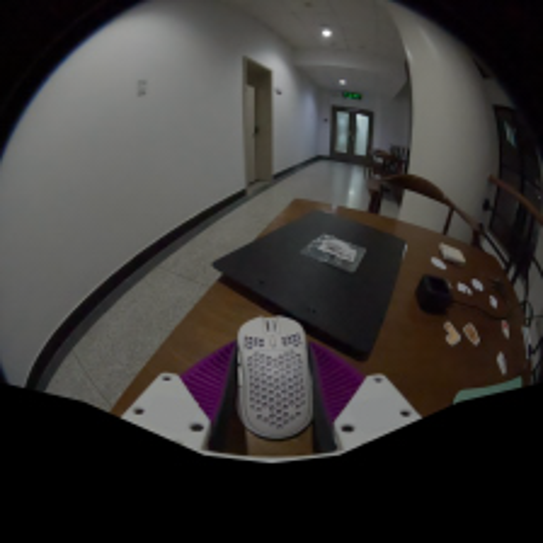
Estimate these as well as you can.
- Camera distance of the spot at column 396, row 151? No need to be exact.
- 14 ft
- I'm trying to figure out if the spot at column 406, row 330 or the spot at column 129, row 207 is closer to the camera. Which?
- The spot at column 406, row 330
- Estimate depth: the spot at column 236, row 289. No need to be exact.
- 1 ft
